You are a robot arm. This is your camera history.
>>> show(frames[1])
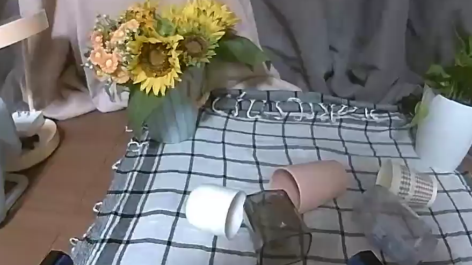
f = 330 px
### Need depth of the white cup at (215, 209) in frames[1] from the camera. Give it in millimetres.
413

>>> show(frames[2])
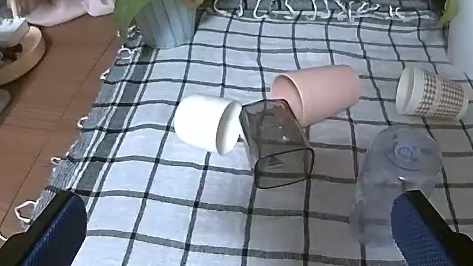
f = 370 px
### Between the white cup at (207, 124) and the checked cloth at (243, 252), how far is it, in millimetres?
146

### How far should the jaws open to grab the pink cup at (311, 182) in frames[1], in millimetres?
67

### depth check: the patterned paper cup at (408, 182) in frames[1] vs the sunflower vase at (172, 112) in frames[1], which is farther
sunflower vase

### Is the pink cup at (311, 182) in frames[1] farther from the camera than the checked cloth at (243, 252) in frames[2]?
yes

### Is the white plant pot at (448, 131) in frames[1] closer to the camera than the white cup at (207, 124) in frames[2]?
no

